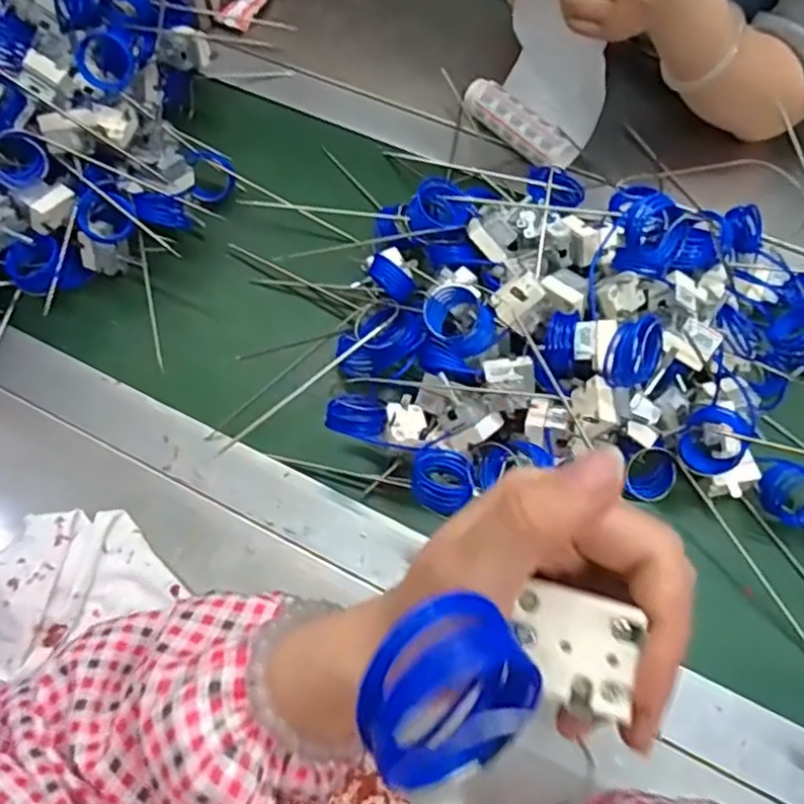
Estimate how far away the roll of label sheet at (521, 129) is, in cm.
63.1
